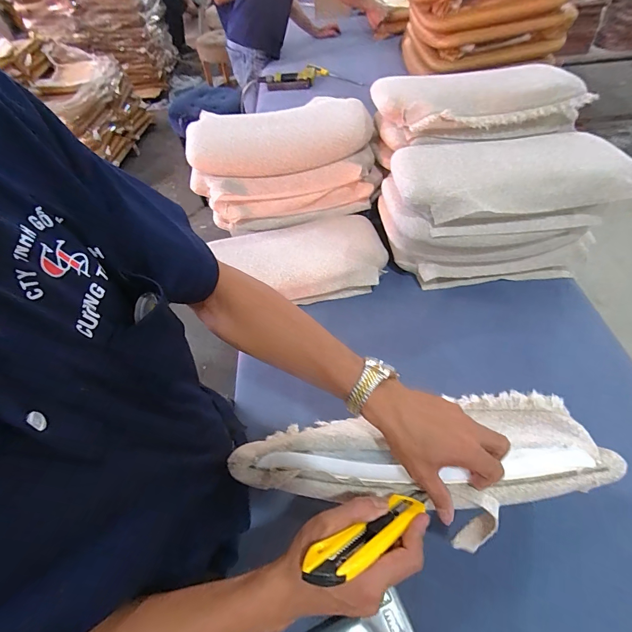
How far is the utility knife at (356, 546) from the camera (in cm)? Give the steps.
Edges: (303, 580), (425, 504)
True size across the line of sight ≈ 12.6 cm
Size in pixels = sqrt((425 - 303)^2 + (580 - 504)^2) = 144 px
Focal length ≈ 340 px
Depth = focal length * true size / size in pixels = 340 * 12.6 / 144 = 29.8 cm
